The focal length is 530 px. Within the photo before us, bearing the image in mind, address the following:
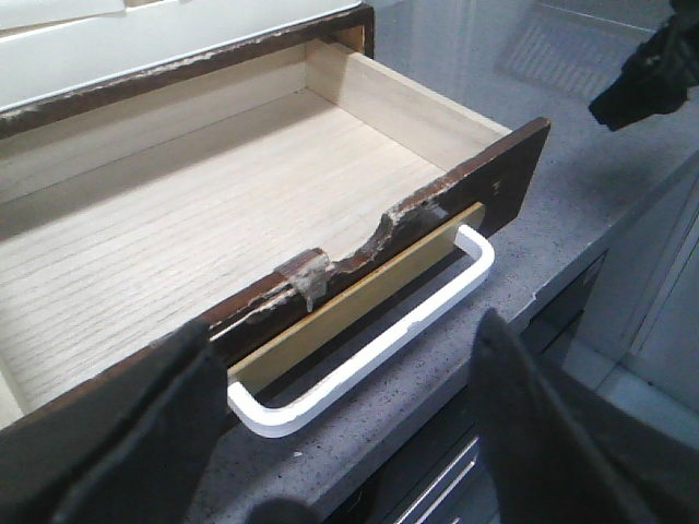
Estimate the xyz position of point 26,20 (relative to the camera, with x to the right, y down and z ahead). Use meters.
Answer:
(-0.162, -0.109, 0.270)

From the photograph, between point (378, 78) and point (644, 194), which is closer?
point (378, 78)

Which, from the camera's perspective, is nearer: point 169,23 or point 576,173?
point 169,23

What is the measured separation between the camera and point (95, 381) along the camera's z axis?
18.5 cm

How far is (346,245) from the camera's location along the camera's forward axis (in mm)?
339

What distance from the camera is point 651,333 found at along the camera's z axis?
4.053 feet

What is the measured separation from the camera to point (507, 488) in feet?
0.313

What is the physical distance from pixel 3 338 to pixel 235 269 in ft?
0.404

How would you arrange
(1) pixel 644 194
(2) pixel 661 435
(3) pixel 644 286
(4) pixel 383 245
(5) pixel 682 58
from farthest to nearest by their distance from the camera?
(3) pixel 644 286
(1) pixel 644 194
(5) pixel 682 58
(4) pixel 383 245
(2) pixel 661 435

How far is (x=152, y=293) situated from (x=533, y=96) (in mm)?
600

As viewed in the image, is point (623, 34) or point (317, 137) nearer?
point (317, 137)

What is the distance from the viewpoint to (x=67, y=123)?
1.156 feet

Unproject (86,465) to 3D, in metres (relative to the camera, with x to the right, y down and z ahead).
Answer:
(-0.033, 0.028, 0.067)

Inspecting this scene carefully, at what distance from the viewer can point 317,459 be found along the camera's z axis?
351mm

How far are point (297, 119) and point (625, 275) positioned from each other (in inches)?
37.81

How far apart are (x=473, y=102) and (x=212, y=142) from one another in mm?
427

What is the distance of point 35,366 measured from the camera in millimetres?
270

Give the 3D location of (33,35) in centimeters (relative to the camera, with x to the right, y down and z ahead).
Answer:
(-16.1, -10.3, 27.4)

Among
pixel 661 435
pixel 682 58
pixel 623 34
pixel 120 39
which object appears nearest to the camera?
pixel 661 435

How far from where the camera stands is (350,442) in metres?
0.359

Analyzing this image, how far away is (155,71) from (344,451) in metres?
0.266

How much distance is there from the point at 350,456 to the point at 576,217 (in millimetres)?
330

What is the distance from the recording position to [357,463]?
350 millimetres
